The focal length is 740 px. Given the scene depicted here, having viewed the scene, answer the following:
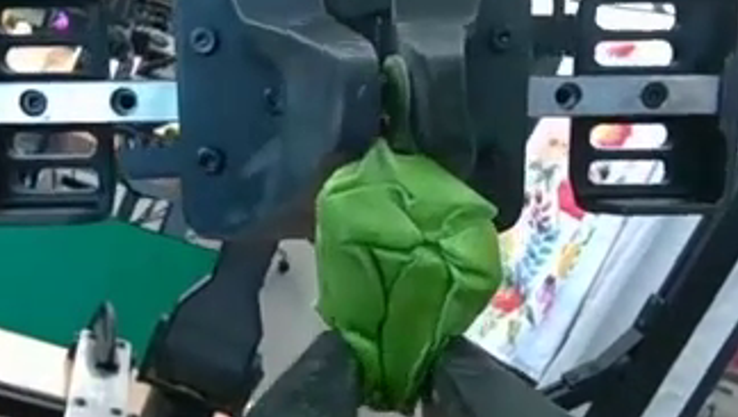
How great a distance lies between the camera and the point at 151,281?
1552mm

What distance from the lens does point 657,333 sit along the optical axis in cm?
63.6

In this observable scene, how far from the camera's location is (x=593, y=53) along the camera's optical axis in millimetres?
183

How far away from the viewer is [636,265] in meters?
3.069

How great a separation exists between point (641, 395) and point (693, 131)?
0.525 meters

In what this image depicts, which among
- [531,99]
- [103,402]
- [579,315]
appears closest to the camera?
[531,99]

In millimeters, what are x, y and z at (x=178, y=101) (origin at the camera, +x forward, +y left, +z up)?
(151, 39, 22)

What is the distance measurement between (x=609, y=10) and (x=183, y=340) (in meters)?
0.430

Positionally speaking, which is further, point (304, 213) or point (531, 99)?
point (531, 99)

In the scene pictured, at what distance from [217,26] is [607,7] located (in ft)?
0.319

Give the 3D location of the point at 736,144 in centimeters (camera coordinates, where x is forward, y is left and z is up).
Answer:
(18.0, -8.7, 1.5)

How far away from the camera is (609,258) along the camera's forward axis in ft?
10.625

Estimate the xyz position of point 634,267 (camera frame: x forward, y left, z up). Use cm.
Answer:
(308.3, -108.5, -24.5)

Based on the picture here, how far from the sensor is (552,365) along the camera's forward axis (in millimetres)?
3319

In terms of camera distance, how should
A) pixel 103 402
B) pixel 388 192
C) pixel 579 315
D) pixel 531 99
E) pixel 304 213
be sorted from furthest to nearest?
pixel 579 315, pixel 103 402, pixel 531 99, pixel 304 213, pixel 388 192

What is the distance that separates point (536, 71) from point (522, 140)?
31 millimetres

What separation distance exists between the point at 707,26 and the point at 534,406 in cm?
13.9

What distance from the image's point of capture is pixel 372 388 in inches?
3.88

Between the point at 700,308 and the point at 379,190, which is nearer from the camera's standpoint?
the point at 379,190

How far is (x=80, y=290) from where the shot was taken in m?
1.508

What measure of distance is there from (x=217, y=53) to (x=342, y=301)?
7.2cm

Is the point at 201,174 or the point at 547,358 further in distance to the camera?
the point at 547,358

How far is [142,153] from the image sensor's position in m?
0.173
